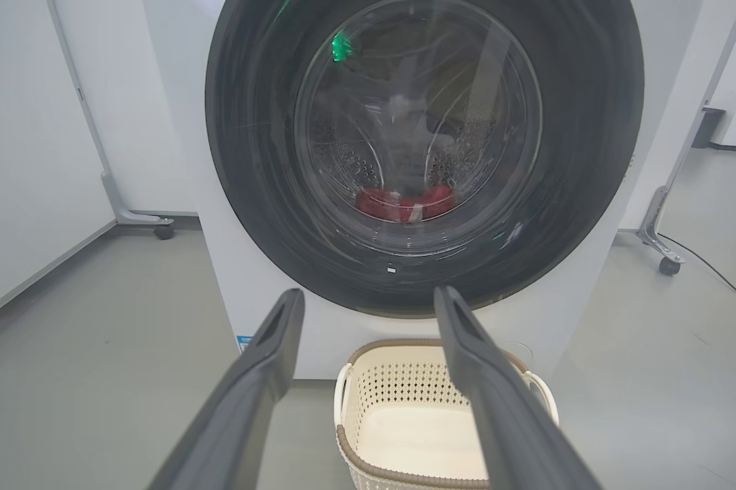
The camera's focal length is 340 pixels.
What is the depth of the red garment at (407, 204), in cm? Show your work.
Actual size: about 14.7 cm
Endpoints: (356, 206), (455, 203)
Size in the image = sqrt((455 - 356)^2 + (206 - 203)^2) = 99 px
Depth = focal length * actual size / size in the image = 340 * 14.7 / 99 = 50.5 cm
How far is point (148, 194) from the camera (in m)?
1.023
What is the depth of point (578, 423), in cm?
54.4
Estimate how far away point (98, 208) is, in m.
0.966
